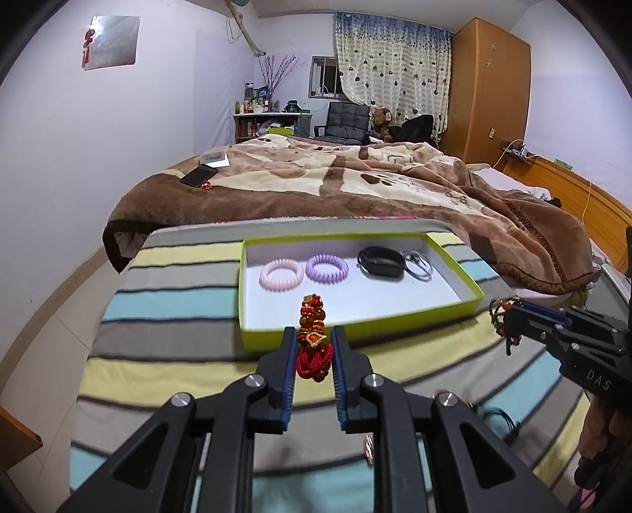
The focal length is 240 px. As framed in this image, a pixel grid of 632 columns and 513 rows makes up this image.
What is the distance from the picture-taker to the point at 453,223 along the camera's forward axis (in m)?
0.659

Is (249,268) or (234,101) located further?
(234,101)

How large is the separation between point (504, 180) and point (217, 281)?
174.0 centimetres

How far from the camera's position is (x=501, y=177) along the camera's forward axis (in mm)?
1202

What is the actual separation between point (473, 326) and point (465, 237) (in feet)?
1.580

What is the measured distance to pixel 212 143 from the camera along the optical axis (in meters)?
1.895

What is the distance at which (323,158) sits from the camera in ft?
3.370

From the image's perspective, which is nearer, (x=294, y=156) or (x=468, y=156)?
(x=294, y=156)

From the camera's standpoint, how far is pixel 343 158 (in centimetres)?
104.9

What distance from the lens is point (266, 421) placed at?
66 millimetres

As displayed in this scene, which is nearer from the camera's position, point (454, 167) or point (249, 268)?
point (249, 268)

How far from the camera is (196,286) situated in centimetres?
27.1

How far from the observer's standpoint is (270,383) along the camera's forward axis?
0.262 ft

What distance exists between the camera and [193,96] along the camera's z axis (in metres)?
1.413

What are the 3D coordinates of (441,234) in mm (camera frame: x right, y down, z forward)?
(255, -72, 430)

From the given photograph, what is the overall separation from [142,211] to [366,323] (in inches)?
27.52

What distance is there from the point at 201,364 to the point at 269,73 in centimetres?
301.0

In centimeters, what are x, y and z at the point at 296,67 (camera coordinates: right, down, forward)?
(-18.4, -227.6, 200.4)

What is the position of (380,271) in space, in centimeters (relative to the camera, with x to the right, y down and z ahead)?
(8.6, 0.0, 30.4)

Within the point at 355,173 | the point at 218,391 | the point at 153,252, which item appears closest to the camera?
the point at 218,391

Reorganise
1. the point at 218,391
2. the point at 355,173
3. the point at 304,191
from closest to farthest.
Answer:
the point at 218,391 → the point at 304,191 → the point at 355,173

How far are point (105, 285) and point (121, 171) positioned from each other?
0.698 m

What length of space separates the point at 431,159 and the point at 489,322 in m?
1.228
